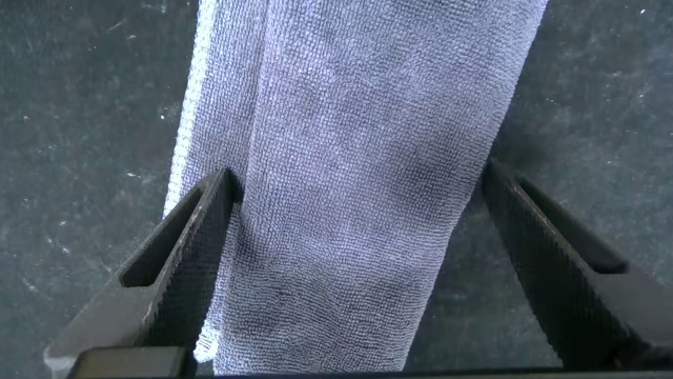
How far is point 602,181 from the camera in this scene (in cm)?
13.3

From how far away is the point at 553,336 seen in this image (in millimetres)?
85

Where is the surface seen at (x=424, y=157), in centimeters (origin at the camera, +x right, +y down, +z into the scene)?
(3.0, -1.0, 10.8)

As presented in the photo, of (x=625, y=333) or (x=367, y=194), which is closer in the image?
(x=625, y=333)

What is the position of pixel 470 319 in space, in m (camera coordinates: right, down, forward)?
(0.061, 0.057, 0.147)

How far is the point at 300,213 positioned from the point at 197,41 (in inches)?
2.55

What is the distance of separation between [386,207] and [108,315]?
3.17 inches

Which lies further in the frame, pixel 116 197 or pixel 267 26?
pixel 116 197

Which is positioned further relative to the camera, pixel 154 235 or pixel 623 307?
pixel 154 235

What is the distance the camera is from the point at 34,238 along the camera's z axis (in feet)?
0.433

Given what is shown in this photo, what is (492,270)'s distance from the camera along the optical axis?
0.141 meters

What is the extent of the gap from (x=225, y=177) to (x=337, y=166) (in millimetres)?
38

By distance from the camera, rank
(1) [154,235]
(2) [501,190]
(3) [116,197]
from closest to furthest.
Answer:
(1) [154,235]
(2) [501,190]
(3) [116,197]

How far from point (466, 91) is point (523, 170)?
0.048 m

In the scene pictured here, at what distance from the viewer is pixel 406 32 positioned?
0.322ft

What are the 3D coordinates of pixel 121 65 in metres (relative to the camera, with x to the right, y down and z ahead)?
(-0.072, -0.042, 0.117)

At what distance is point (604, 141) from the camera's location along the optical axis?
12.8 cm

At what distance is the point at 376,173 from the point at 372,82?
0.028 metres

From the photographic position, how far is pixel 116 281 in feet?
0.245

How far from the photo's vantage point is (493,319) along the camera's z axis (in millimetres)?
147

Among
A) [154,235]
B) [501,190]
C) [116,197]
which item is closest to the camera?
[154,235]

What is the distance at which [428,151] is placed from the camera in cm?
10.8

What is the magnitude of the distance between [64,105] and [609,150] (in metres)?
0.203
